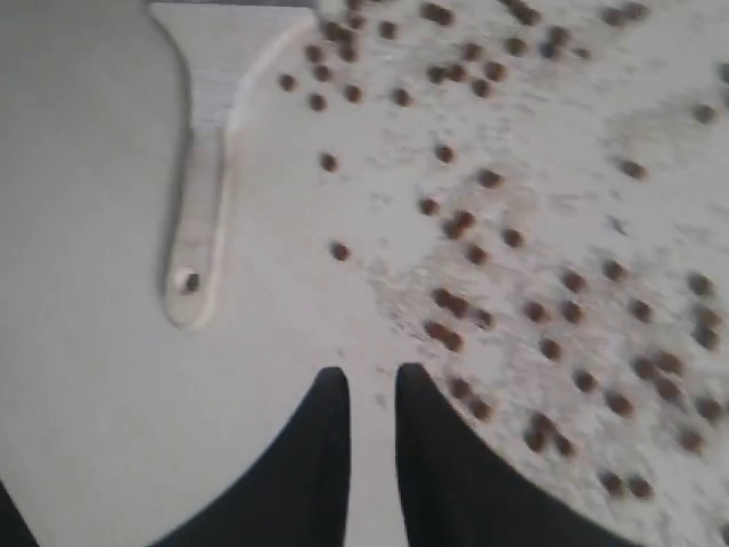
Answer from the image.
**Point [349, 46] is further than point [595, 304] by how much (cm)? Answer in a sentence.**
Depth difference is 4.4 cm.

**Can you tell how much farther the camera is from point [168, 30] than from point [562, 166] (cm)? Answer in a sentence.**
My estimate is 4.9 cm.

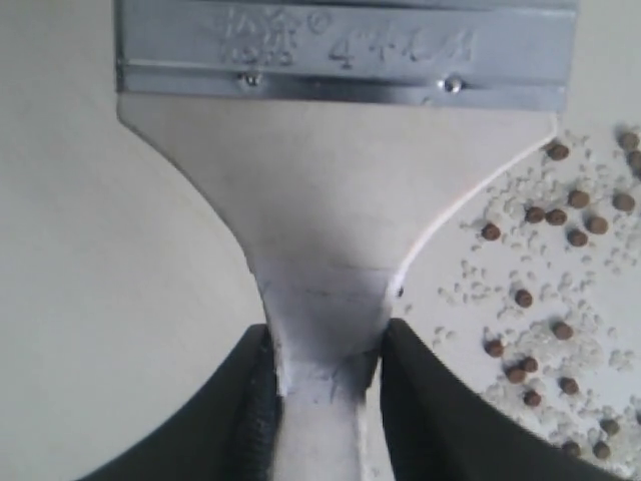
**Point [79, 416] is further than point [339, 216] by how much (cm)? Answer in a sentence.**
Depth difference is 11.6 cm.

